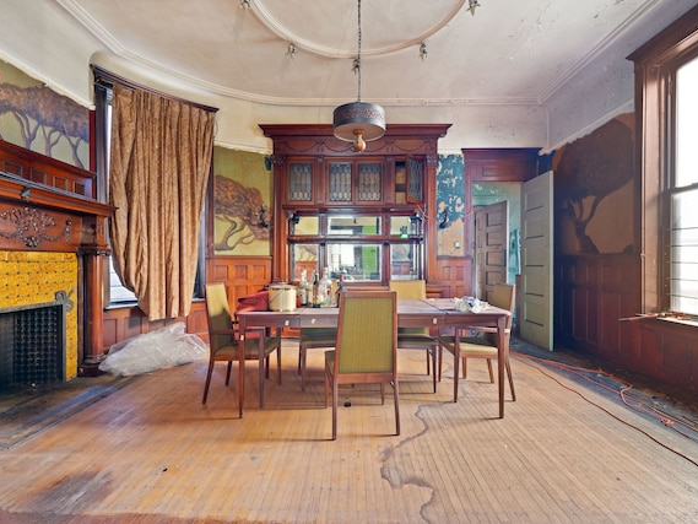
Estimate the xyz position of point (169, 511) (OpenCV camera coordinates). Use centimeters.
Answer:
(-81, 113, 156)

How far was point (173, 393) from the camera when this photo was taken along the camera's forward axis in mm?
2926

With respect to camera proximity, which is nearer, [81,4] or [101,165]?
[81,4]

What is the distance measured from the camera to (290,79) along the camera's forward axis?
14.2ft

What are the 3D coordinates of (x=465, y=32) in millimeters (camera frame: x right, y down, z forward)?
(1155, -2274, 3401)

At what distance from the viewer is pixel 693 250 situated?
2932mm

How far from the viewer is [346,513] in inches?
60.6

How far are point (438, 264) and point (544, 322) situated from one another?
1.52 metres

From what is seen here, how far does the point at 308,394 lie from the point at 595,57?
4641 mm

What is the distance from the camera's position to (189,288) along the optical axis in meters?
4.20

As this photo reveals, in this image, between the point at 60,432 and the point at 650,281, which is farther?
the point at 650,281

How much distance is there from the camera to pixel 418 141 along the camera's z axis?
4.89 metres

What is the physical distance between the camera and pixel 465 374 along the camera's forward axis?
10.7 feet

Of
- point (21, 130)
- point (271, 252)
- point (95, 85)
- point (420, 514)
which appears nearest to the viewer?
point (420, 514)

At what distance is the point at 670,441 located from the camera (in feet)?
6.91

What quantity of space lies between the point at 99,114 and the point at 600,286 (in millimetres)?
5755

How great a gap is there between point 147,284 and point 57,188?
129cm

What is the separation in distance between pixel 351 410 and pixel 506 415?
1130 millimetres

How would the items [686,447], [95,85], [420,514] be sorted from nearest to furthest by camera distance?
[420,514] → [686,447] → [95,85]

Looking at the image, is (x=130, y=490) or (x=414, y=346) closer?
(x=130, y=490)

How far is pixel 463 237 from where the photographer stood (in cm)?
501

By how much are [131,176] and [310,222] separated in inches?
87.5

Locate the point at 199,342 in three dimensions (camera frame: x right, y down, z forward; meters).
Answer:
(-1.73, 0.94, 3.98)
